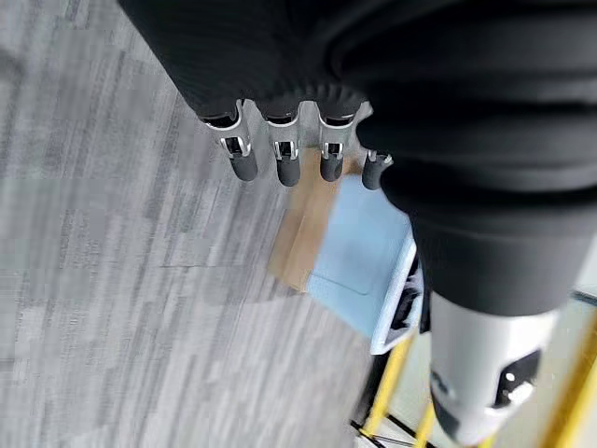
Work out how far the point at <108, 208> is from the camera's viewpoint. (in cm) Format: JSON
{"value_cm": 55.9}
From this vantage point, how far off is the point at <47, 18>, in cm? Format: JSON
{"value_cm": 41.3}
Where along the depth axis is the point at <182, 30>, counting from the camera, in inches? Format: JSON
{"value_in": 2.5}
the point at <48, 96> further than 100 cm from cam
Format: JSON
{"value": false}
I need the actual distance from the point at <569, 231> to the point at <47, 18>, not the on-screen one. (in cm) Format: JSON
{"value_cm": 63.9}
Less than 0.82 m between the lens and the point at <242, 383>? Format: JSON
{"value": false}
